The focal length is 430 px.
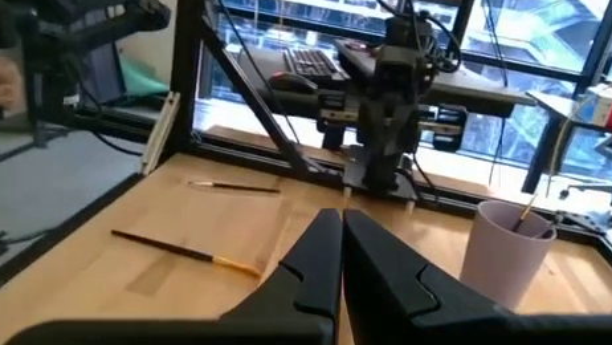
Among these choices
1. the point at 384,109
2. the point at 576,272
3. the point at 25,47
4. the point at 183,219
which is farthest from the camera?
the point at 25,47

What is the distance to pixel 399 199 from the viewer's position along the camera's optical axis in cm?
71.8

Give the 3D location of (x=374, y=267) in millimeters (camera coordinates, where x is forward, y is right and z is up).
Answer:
(73, 11, -16)

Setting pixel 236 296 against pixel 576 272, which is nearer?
pixel 236 296

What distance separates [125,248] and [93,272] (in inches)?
1.96

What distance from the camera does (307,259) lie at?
0.076 meters

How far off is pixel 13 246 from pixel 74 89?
16.65 inches

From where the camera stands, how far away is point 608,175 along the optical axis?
3404mm

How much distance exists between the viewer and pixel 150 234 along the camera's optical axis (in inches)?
20.63

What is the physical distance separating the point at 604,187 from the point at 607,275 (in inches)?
126.89

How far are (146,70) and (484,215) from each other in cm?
333.6

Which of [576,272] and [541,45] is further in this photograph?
[541,45]

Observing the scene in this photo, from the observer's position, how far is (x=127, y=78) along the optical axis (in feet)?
10.592

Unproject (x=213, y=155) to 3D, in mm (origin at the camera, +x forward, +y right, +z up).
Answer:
(754, -162, 30)

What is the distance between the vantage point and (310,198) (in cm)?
69.1

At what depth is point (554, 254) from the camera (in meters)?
0.667

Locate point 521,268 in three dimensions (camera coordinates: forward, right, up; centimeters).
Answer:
(42.1, 20.9, -9.3)

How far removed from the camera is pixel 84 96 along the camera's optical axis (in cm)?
80.4

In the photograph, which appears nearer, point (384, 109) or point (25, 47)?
point (384, 109)

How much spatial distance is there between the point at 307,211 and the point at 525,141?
3.261m

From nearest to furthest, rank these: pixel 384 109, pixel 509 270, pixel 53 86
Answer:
pixel 509 270 → pixel 384 109 → pixel 53 86

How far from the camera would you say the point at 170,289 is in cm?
44.3

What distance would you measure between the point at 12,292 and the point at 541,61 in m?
3.769
